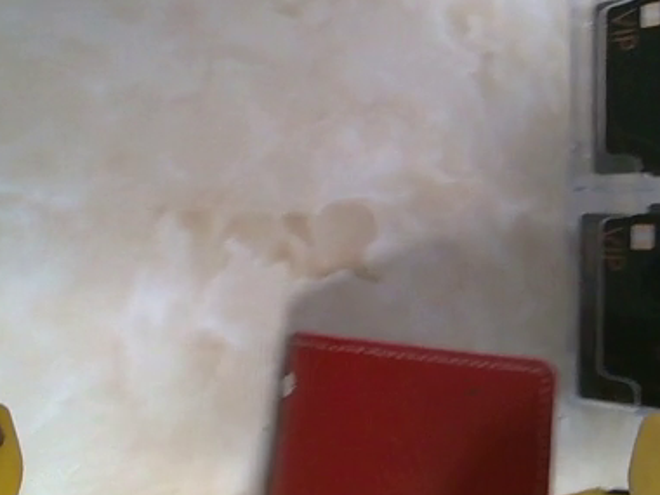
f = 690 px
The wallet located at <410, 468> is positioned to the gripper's right.
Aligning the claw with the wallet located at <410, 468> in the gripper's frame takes 24 mm to the right and 81 mm down.
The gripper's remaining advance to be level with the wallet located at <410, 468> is 69 mm.
